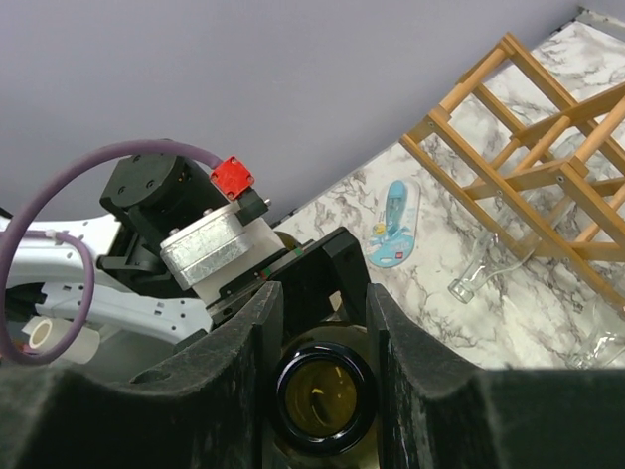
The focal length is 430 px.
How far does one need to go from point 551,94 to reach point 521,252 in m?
0.20

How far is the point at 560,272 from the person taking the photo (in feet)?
1.71

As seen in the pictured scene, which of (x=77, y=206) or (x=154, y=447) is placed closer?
(x=154, y=447)

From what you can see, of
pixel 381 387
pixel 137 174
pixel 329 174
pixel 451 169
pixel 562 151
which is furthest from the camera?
pixel 329 174

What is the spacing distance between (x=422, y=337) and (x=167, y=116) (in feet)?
2.17

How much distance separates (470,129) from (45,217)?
714 mm

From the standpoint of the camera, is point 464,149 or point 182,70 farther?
point 182,70

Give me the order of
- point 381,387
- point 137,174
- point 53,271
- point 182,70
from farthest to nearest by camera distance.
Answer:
point 182,70 > point 53,271 > point 137,174 > point 381,387

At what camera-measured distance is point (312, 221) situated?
790 mm

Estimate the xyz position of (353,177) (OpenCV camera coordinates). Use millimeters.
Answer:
(77, -106, 799)

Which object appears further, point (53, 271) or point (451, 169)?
point (451, 169)

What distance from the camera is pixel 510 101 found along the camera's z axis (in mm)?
709

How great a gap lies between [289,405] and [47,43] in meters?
0.63

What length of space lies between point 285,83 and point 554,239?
467 millimetres

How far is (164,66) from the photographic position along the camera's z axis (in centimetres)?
62.5

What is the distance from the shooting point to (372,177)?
77.4 centimetres

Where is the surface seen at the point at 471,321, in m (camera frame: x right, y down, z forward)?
(0.209, 0.114, 0.550)

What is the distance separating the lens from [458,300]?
1.886ft

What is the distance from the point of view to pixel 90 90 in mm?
618

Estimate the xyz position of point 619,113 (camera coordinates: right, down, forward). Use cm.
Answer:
(25.8, -10.2, 34.1)

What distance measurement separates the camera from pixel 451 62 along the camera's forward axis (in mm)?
762

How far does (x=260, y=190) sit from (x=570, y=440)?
2.627 ft

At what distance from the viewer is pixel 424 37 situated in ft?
2.35
